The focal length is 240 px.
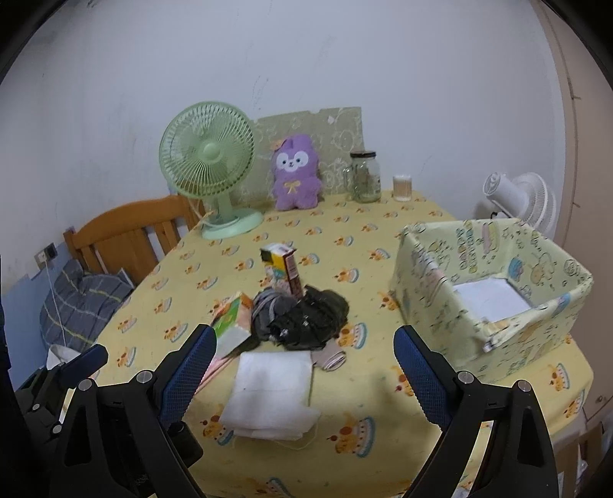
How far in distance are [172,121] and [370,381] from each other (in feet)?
1.744

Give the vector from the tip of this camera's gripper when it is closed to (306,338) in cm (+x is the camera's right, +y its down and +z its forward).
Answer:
(0.0, 3.1, 7.4)

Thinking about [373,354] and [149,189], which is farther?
[149,189]

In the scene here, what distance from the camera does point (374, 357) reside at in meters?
0.215

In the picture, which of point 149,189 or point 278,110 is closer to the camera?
point 278,110

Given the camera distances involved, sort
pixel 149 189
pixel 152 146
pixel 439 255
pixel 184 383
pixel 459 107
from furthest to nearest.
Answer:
pixel 149 189, pixel 152 146, pixel 459 107, pixel 439 255, pixel 184 383

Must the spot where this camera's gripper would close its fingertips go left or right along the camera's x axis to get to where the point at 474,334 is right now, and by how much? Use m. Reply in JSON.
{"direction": "right", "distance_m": 0.099}

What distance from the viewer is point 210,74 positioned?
52.2 cm

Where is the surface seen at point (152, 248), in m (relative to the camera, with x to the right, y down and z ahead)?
(-0.633, -0.062, 0.835)

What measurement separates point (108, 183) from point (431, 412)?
1.137 m

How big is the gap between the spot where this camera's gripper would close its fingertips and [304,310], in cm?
9.2

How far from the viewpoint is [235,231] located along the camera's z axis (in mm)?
552

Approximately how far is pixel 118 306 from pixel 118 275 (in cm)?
20.9

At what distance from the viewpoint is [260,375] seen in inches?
7.38

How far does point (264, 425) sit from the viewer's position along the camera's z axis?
0.477 feet

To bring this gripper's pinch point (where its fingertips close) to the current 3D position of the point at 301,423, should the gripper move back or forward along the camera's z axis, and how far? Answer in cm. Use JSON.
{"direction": "forward", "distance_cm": 1.9}

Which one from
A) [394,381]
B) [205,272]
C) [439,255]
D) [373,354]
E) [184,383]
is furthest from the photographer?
[205,272]

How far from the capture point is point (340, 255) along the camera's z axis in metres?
0.397

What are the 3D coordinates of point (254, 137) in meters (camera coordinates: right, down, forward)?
(-0.110, -0.278, 0.465)

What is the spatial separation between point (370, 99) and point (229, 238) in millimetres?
574

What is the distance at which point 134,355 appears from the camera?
243 mm

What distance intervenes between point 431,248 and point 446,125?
0.638 m

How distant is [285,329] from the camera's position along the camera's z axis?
20.7 cm

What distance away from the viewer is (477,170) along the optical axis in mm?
636

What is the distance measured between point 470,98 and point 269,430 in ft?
3.203

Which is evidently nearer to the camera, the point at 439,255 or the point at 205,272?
the point at 439,255

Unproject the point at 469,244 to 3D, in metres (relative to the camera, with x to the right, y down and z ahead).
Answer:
(0.197, -0.022, 0.232)
